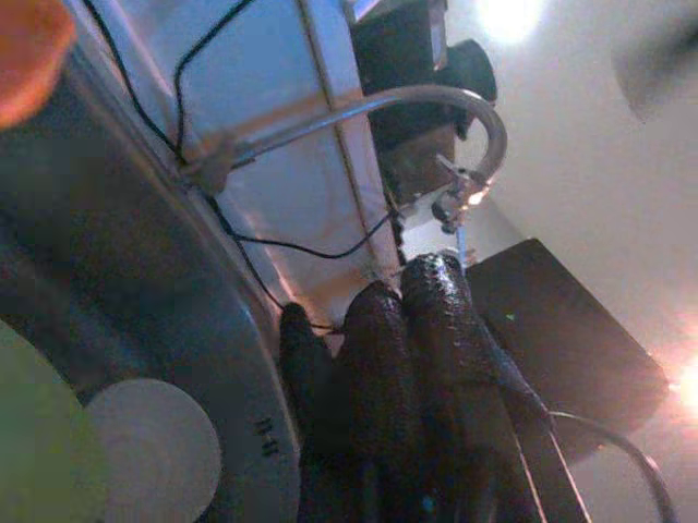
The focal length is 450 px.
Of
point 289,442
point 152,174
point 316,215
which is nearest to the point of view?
point 152,174

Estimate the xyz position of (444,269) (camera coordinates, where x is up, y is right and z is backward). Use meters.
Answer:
(-0.002, 0.018, -0.086)

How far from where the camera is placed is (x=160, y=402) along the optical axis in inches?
19.08

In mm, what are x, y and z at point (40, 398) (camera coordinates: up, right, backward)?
(-114, -258, -364)

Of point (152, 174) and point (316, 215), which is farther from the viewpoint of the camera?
point (316, 215)

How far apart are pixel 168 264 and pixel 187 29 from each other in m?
0.244

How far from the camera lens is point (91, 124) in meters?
0.366

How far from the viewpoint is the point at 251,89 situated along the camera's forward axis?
0.476 m

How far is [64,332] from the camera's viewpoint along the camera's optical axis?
0.443m

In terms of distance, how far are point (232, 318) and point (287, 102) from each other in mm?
274

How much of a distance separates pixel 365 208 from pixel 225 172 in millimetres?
277

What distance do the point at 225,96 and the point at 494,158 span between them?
0.290 m

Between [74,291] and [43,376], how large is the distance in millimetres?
105

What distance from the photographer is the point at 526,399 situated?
63mm

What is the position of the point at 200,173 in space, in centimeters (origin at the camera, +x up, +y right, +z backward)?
(9.0, -15.3, -44.8)

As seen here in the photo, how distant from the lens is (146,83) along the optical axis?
1.421ft

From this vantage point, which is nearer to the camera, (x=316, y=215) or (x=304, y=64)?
(x=304, y=64)

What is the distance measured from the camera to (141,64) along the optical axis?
1.375 feet

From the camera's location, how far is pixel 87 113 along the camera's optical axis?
0.359 metres

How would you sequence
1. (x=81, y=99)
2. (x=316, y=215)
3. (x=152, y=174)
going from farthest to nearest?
(x=316, y=215)
(x=152, y=174)
(x=81, y=99)

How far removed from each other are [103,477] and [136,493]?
57 mm

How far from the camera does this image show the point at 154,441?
1.523ft

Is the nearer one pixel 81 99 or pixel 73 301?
pixel 81 99
